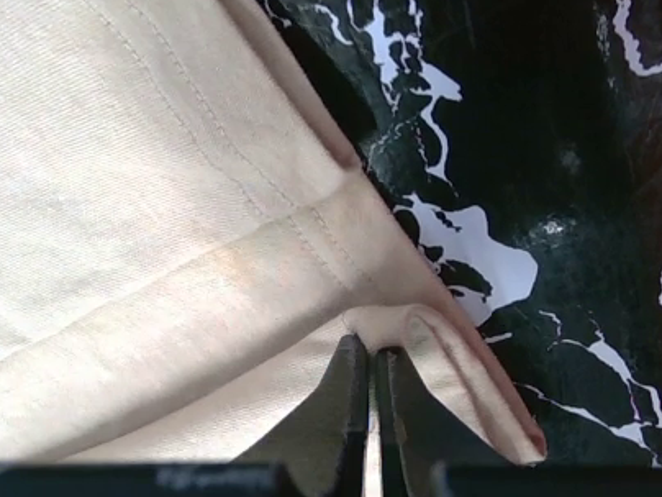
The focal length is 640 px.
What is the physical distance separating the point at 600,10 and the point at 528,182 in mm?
37

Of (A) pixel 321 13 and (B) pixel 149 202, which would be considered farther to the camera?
(B) pixel 149 202

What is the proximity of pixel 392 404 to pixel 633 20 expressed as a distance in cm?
8.2

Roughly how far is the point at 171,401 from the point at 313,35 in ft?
0.36

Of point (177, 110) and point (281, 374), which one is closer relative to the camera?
point (177, 110)

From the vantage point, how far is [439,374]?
155 millimetres

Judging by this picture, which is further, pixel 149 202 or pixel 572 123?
pixel 149 202

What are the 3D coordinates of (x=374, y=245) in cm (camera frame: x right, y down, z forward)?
(1.0, -0.1, 14.9)

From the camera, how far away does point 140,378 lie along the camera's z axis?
18.1 centimetres

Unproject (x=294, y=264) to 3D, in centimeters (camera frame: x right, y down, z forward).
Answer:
(-0.9, 0.4, 15.4)

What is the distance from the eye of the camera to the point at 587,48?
0.12m

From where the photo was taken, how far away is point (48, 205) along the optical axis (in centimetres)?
15.5

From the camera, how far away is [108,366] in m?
0.18

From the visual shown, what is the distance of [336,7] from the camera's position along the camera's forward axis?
0.403 ft

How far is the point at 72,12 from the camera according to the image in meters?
0.13

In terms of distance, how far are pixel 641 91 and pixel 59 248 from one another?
136 millimetres

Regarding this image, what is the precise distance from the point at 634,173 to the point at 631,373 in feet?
0.20

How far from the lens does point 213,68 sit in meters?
0.13

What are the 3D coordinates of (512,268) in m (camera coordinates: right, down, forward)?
(0.043, 0.005, 0.151)

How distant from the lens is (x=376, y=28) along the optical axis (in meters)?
0.12
